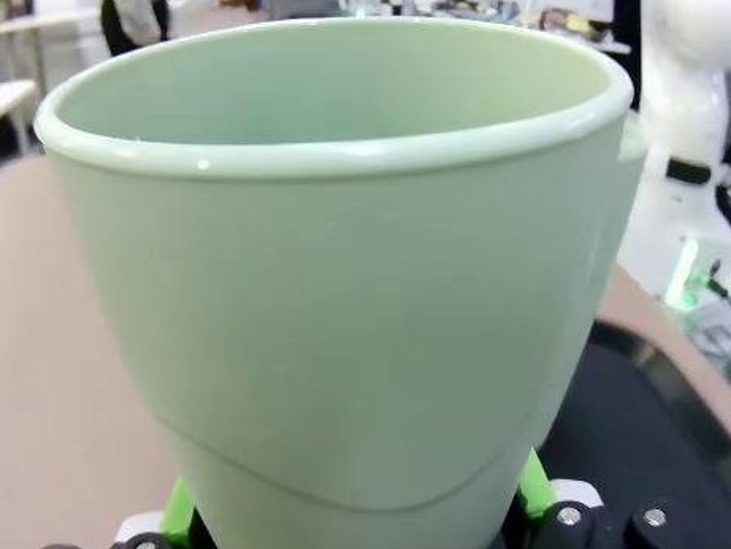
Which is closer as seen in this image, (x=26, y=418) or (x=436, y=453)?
(x=436, y=453)

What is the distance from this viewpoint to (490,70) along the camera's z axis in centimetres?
10.3

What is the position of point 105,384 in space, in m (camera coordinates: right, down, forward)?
(-0.148, 0.065, 0.306)

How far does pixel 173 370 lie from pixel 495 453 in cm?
4.6

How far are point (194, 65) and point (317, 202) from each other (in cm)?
7.0

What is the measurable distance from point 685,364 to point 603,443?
0.334ft

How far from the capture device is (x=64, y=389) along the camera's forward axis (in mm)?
298

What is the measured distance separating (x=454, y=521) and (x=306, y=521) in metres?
0.024

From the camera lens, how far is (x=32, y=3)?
9.572ft

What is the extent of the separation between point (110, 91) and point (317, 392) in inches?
2.45

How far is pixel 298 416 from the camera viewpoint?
2.54 inches

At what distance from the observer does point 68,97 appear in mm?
75

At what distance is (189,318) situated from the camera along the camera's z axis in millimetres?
58

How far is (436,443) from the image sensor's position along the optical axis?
2.78 inches

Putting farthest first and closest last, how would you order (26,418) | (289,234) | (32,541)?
(26,418), (32,541), (289,234)

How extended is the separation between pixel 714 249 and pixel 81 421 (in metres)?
0.668

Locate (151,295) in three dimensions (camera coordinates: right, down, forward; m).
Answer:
(-0.023, 0.002, 0.059)

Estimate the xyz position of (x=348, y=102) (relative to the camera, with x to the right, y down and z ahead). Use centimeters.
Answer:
(-0.3, -3.7, 11.9)

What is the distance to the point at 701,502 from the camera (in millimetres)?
241

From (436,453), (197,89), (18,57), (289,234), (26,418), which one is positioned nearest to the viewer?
(289,234)

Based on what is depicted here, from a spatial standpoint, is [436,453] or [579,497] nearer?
[436,453]

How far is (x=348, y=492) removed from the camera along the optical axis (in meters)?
0.074

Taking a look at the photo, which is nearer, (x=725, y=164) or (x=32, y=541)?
(x=32, y=541)
